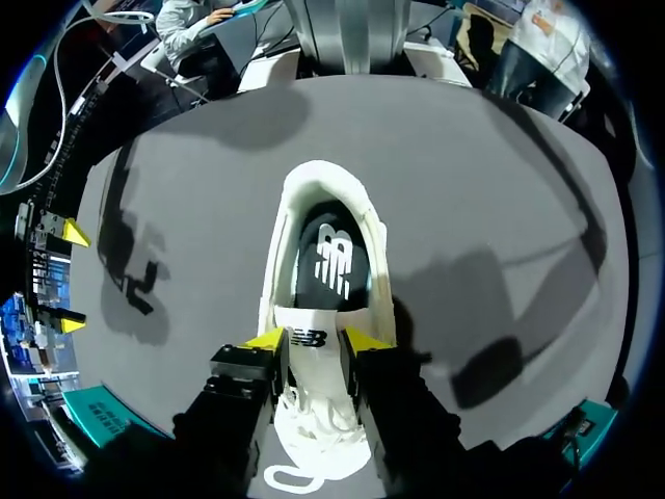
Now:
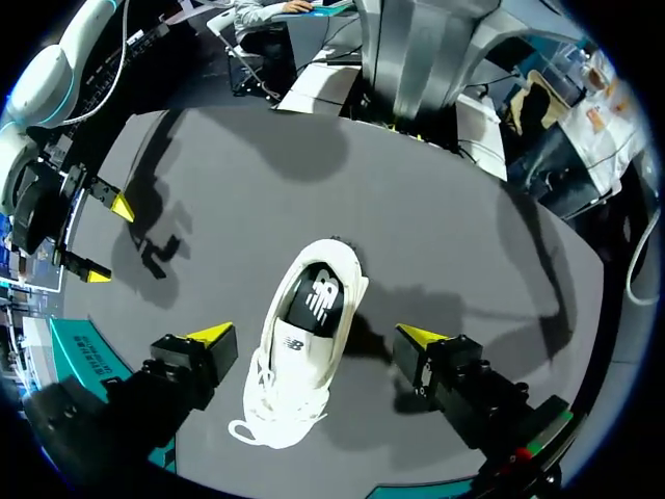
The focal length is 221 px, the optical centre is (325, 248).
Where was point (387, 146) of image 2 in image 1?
[348, 87]
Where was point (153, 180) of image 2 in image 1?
[120, 214]
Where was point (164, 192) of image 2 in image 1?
[133, 222]
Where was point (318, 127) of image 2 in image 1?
[271, 94]
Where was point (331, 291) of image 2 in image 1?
[344, 248]
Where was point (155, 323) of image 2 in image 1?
[161, 365]
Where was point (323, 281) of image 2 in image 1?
[329, 238]
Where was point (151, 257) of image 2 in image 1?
[134, 293]
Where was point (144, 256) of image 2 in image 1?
[129, 295]
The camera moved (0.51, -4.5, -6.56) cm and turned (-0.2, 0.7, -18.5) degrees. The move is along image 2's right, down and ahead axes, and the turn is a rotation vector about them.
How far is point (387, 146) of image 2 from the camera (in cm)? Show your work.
Match in image 1: (348, 87)
Lens distortion: too large to triangulate
Estimated depth ≈ 32.7 cm
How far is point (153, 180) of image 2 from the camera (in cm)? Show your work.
Match in image 1: (120, 214)
Lens distortion: too large to triangulate
Estimated depth ≈ 34.9 cm
